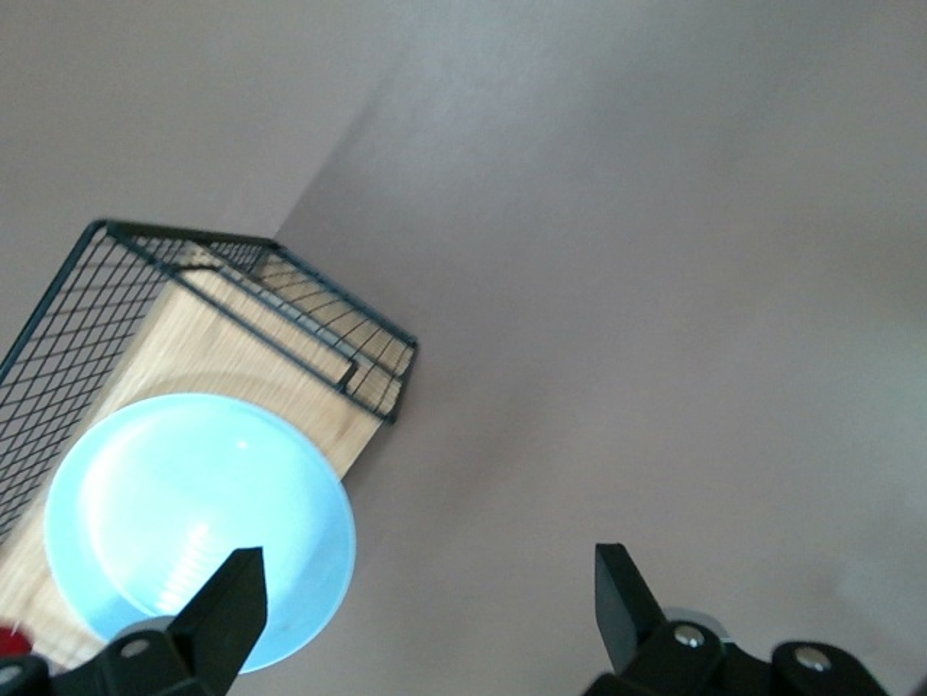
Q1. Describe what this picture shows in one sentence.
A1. A robot gripper's two black fingers reach into view near a shiny light blue round dish, which rests on a light wooden base with black wire mesh sides, against a plain grey background.

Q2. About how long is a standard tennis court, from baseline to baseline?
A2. A standard tennis court is about 23.8 metres (78 feet) long.

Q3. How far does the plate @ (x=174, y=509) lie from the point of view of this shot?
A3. ~34.6 centimeters

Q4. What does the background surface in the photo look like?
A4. It is a plain, smooth grey surface.

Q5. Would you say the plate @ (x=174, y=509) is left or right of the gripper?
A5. left

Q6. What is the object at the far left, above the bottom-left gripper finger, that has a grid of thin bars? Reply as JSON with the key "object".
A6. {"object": "black wire mesh basket or rack with a wooden base"}

